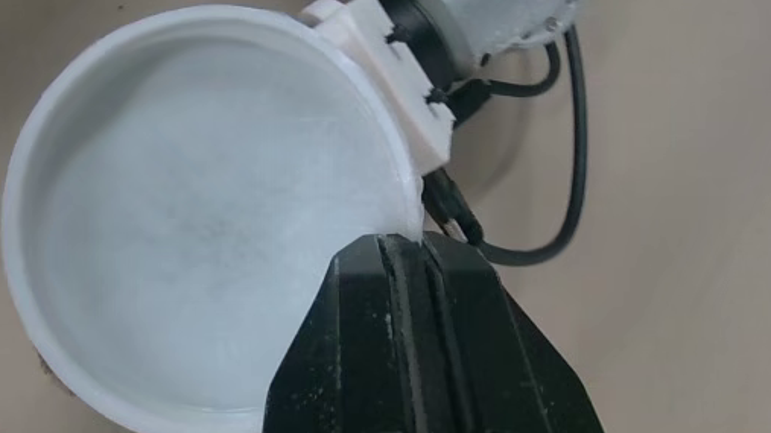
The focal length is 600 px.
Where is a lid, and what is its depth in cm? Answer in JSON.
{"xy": [198, 225], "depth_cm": 11.0}
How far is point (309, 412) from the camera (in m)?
0.060
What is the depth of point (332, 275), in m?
0.076
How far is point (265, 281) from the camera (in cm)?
11.1
